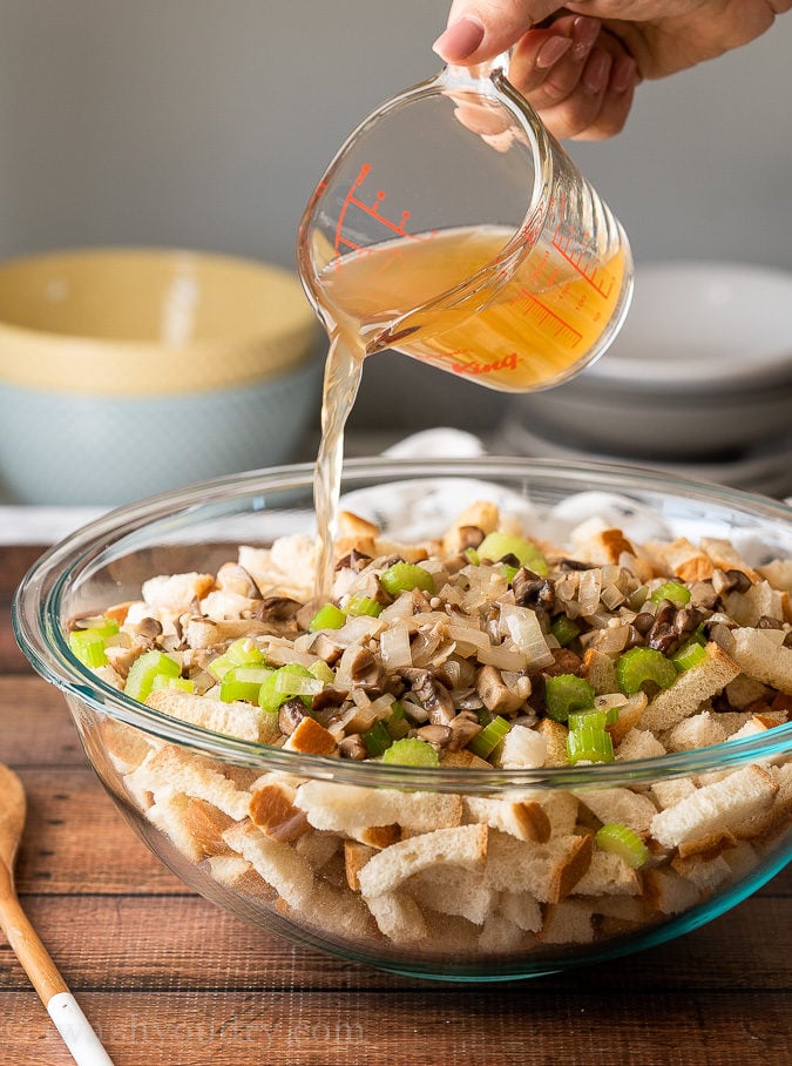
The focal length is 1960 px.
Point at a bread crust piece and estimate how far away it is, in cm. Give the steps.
Pixel: (424, 857)
Opposite edges: (358, 878), (487, 835)
Apparent size = √((487 − 358)² + (878 − 835)²) = 136 px
Physical size ≈ 3.8 cm
Distance from the camera = focal length × physical size ÷ apparent size = 1960 × 3.8 ÷ 136 = 54.8 cm
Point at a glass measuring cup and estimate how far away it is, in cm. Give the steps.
Pixel: (466, 238)
Opposite edges: (339, 152), (609, 342)
Apparent size = √((609 − 339)² + (342 − 152)²) = 330 px
Physical size ≈ 11.4 cm
Distance from the camera = focal length × physical size ÷ apparent size = 1960 × 11.4 ÷ 330 = 67.7 cm
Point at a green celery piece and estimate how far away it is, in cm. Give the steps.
Pixel: (514, 548)
Opposite edges: (481, 541), (548, 567)
Apparent size = √((548 − 481)² + (567 − 541)²) = 72 px
Physical size ≈ 2.6 cm
Distance from the camera = focal length × physical size ÷ apparent size = 1960 × 2.6 ÷ 72 = 70.8 cm
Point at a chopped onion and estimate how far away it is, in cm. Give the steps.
Pixel: (526, 634)
Opposite edges: (507, 604), (546, 665)
Apparent size = √((546 − 507)² + (665 − 604)²) = 72 px
Physical size ≈ 2.3 cm
Distance from the camera = focal length × physical size ÷ apparent size = 1960 × 2.3 ÷ 72 = 62.6 cm
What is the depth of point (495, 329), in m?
0.661
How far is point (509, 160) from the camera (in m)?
0.678
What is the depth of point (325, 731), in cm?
57.6
